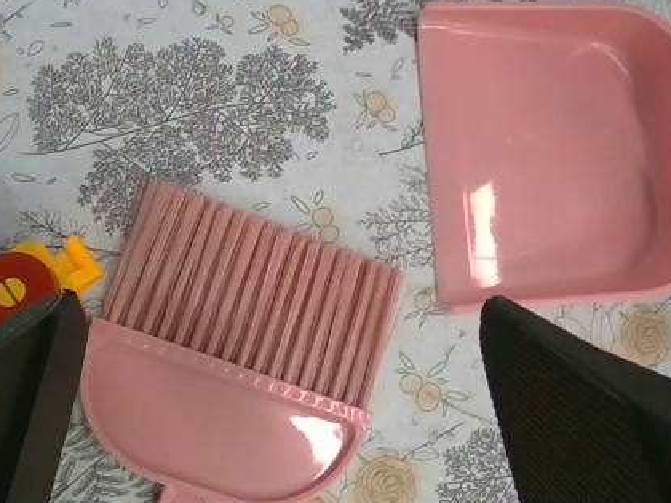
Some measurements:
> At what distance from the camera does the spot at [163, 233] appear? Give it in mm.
It's roughly 282 millimeters from the lens.
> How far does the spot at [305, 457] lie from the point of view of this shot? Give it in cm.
28.9 centimeters, roughly.
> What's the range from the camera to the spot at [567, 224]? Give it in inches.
I'd estimate 13.2 inches.
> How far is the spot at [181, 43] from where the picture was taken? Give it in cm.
29.7 centimeters or so.
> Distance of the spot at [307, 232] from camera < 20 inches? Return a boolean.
True
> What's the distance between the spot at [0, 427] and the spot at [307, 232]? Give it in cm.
Estimated: 20.5 centimeters.
